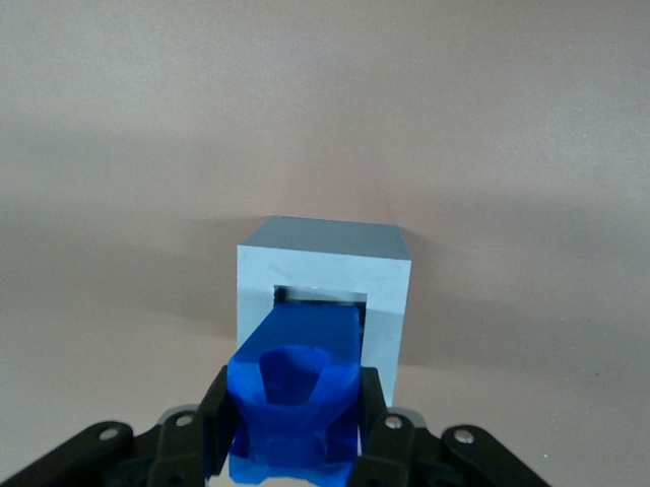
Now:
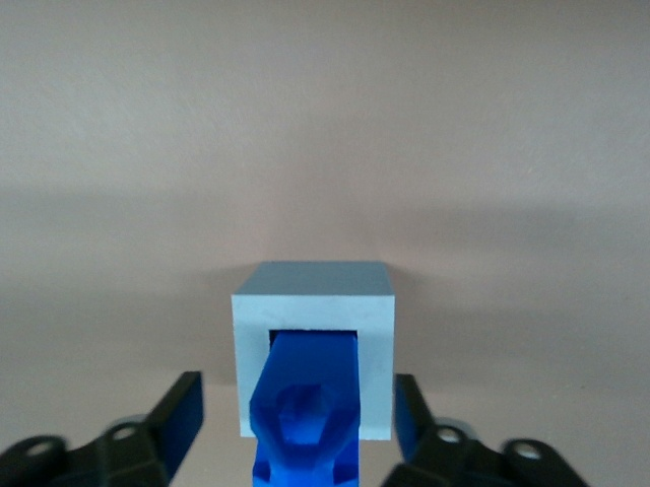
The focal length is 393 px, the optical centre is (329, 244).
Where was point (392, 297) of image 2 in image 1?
[408, 262]
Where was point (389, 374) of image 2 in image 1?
[397, 344]
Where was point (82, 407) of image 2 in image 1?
[80, 346]
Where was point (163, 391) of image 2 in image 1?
[161, 339]
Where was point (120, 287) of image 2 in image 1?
[124, 229]
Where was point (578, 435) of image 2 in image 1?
[582, 429]
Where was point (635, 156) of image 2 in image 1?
out of view
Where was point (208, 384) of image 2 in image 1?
[207, 336]
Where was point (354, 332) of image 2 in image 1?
[365, 295]
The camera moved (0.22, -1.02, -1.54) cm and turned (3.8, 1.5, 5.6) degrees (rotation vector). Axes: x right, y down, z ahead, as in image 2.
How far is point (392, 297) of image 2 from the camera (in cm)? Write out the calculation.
In image 1: (408, 262)
Lens distortion: small
With the camera's turn undone = (408, 262) rotated by (-3.8, -1.5, -5.6) degrees = (400, 281)
Parallax in y = 281 − 297 = -16 px
Pixels from centre = 281 − 244 = 37 px
Depth = (focal length × move down − pixels from centre × move ahead) ÷ parallax = (393 × (-1.02) − 37 × (-1.54)) ÷ (-16) = (-400.86 − (-56.98)) ÷ (-16) = -343.88 ÷ (-16) = 21.5 cm
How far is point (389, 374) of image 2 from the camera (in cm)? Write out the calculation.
In image 1: (397, 344)
Lens distortion: small
With the camera's turn undone = (397, 344) rotated by (-3.8, -1.5, -5.6) degrees = (398, 365)
Parallax in x = 398 − 389 = 9 px, too small to triangulate
Estimated depth ≈ 22.6 cm
